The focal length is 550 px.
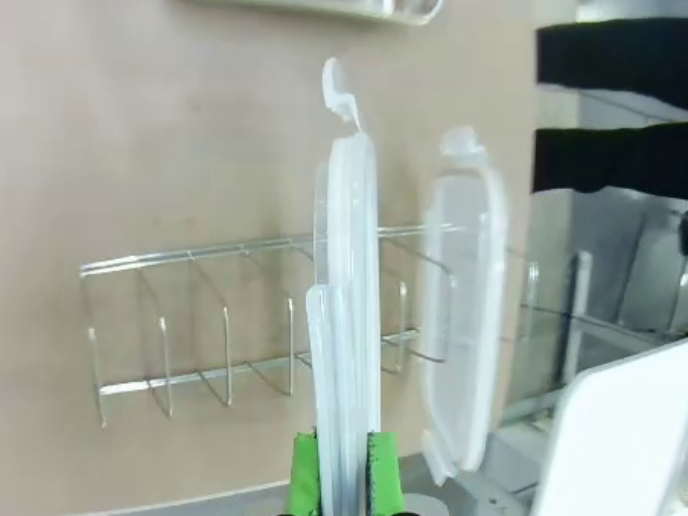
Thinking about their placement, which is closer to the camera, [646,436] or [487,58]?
[487,58]

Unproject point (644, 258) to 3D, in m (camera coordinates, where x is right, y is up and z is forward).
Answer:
(1.202, 0.018, 1.989)

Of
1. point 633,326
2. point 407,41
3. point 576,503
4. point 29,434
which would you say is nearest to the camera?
point 29,434

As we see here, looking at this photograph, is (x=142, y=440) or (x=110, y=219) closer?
(x=110, y=219)

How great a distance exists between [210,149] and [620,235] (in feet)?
6.233

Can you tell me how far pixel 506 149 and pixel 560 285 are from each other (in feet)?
4.761

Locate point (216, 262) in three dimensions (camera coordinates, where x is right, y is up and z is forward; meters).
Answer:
(-0.088, -0.003, 0.376)

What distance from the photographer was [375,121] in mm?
409

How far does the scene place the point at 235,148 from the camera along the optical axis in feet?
1.201

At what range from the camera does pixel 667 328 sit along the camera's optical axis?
2.170 m

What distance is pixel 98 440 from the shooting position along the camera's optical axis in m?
0.359

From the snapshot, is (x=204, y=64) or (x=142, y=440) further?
(x=142, y=440)

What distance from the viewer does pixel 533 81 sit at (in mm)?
472

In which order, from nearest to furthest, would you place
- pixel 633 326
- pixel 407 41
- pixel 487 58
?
pixel 407 41 < pixel 487 58 < pixel 633 326

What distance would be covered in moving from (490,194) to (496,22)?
23.9 cm

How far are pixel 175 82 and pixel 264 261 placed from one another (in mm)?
139

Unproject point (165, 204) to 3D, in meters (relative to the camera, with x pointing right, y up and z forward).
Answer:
(-0.118, 0.036, 0.352)

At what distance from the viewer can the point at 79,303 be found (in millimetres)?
337

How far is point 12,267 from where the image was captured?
0.313 m

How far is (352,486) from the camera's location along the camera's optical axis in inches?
4.77

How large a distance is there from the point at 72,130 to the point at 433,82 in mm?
272

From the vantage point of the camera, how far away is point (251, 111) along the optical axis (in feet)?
1.201

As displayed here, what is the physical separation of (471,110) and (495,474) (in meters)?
1.699
